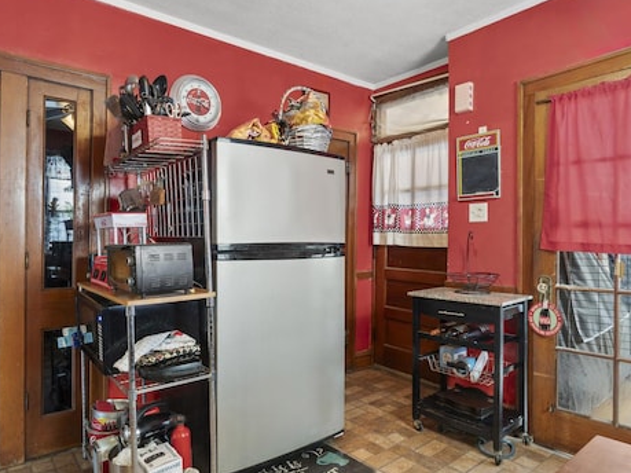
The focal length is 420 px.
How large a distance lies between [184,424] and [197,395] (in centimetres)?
16

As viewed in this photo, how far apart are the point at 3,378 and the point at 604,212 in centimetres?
347

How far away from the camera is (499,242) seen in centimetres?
286

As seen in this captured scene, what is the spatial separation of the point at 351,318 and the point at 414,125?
186cm

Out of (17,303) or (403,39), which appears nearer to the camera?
(17,303)

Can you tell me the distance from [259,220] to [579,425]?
219cm

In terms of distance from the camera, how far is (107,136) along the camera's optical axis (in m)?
2.46

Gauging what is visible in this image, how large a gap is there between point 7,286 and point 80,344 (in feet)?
1.79

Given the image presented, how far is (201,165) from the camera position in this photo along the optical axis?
6.70 ft

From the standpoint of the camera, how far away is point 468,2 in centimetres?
275

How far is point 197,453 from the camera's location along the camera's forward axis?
212 cm

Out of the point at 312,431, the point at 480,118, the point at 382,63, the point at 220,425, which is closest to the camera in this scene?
the point at 220,425

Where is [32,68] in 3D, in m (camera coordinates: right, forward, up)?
(-1.61, 2.31, 0.95)

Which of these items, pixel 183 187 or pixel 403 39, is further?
pixel 403 39

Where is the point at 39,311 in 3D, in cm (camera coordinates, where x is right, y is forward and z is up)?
(-163, 234, -44)

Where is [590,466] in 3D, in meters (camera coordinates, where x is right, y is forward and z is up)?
(0.89, 1.38, -0.75)

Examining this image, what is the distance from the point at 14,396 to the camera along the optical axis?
224 centimetres

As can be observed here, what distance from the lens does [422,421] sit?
2863 mm

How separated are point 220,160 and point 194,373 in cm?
100

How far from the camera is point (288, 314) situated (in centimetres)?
224

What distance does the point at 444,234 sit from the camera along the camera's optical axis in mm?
3555

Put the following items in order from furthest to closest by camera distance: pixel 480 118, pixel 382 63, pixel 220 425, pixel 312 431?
pixel 382 63 → pixel 480 118 → pixel 312 431 → pixel 220 425
